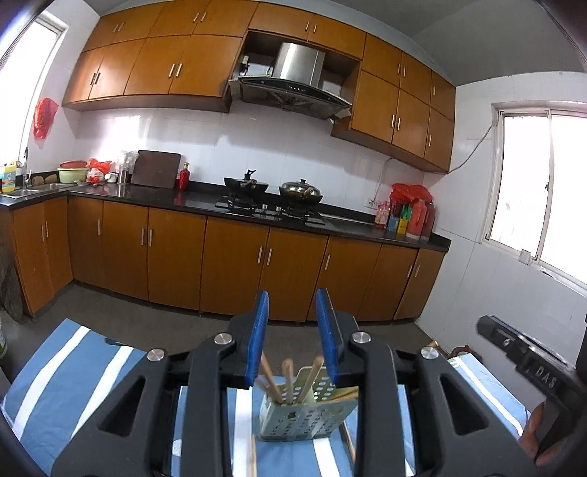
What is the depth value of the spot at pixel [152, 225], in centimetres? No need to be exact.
About 116 centimetres

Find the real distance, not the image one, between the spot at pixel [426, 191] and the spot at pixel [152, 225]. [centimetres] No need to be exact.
About 229 centimetres

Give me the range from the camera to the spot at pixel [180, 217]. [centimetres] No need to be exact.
About 119 centimetres

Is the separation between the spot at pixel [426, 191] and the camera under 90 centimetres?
No

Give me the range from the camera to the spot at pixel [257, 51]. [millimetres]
About 1388 millimetres

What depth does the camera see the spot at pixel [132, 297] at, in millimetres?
About 1320 millimetres

